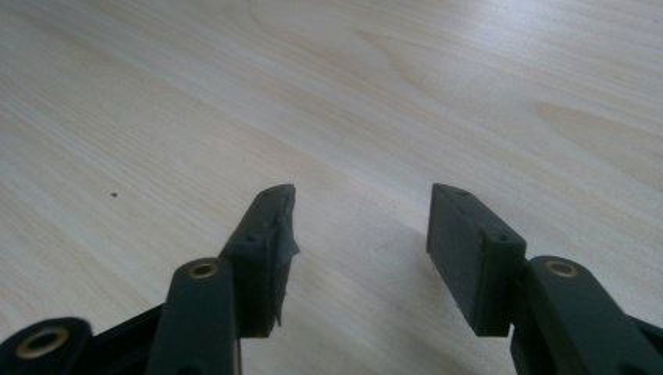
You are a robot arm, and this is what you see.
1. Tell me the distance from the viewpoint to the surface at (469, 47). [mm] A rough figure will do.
157 millimeters
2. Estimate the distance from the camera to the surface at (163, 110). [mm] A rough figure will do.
163 millimeters
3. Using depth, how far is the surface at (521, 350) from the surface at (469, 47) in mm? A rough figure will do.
135 millimeters
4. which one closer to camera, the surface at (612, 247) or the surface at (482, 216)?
the surface at (482, 216)
